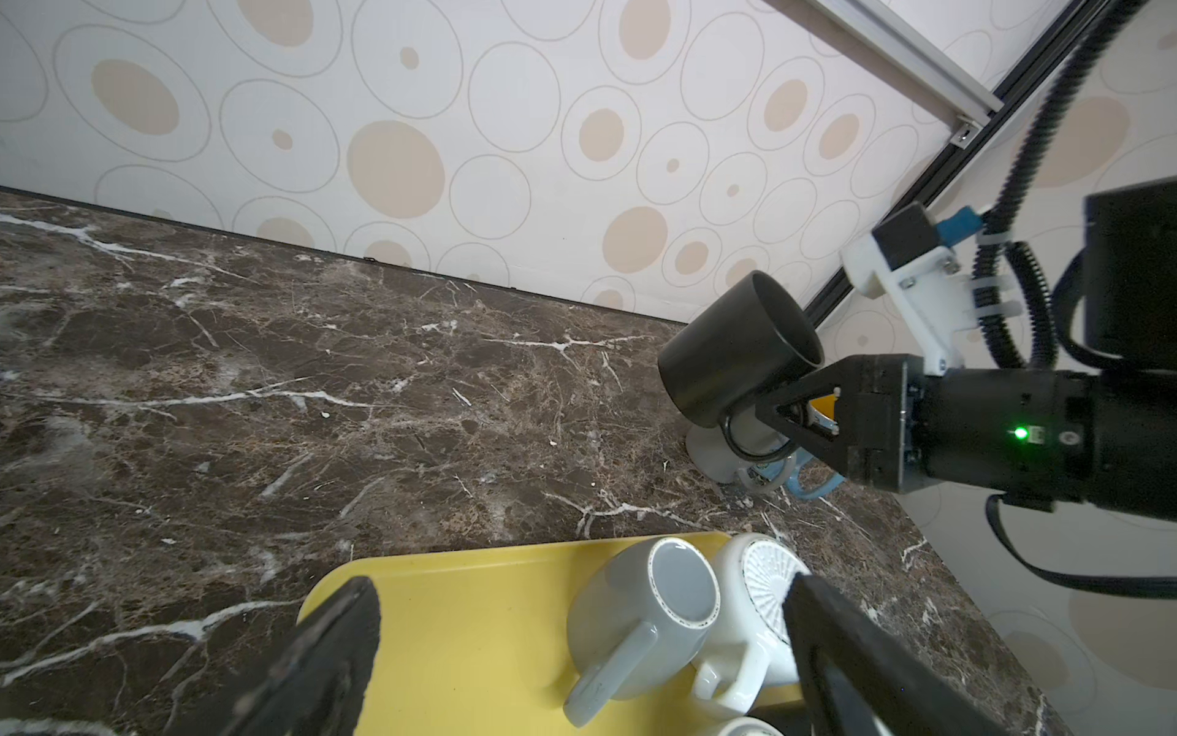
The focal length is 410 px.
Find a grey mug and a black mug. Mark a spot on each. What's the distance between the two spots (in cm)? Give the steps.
Grey mug: at (643, 611), depth ≈ 24.7 cm
Black mug: at (750, 346), depth ≈ 28.1 cm
Gap in the image plane ≈ 16.9 cm
Depth gap = 28.1 − 24.7 = 3.4 cm
Total distance = √(gap in the image plane² + depth gap²) = √(16.9² + 3.4²) = 17.2 cm
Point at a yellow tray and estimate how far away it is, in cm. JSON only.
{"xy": [472, 670], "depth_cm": 27.2}
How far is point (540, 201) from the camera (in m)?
0.553
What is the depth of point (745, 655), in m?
0.271
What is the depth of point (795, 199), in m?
0.644
